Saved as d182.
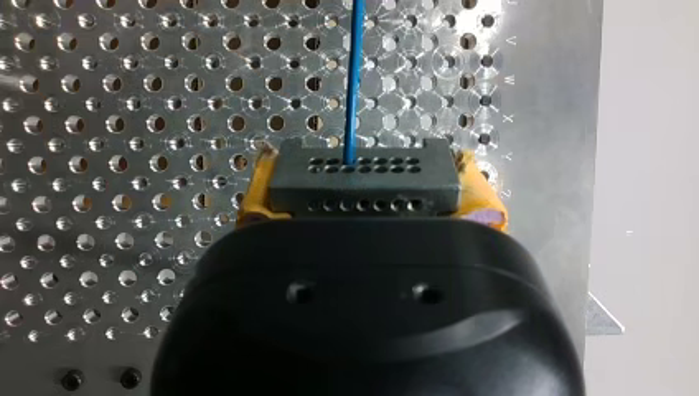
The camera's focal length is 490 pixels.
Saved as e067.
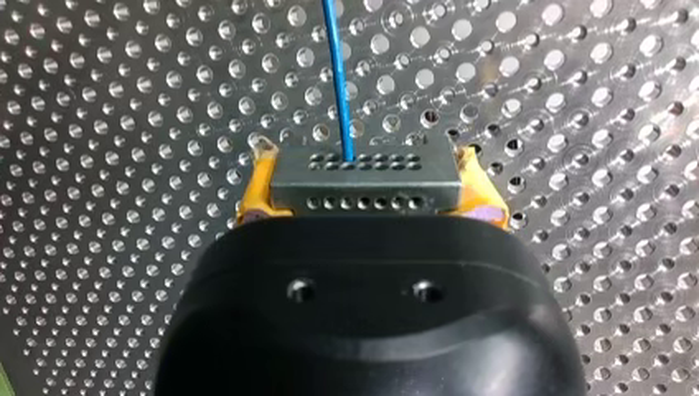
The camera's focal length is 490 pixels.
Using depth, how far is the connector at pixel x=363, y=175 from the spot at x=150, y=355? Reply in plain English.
Looks like 12.9 inches.
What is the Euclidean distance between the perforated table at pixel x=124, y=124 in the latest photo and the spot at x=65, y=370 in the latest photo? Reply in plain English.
About 9.2 inches, straight-line.
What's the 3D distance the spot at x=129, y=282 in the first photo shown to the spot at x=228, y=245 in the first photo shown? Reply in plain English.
Close to 8.1 inches.
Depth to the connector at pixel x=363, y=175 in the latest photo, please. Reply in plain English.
The depth is 4.5 inches.
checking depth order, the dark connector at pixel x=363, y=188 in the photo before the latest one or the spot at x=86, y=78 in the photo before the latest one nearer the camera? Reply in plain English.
The dark connector at pixel x=363, y=188 in the photo before the latest one, I think.
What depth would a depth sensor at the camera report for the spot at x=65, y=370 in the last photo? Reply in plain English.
Approximately 16.0 inches.
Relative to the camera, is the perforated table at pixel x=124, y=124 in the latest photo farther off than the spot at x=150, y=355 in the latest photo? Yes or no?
no
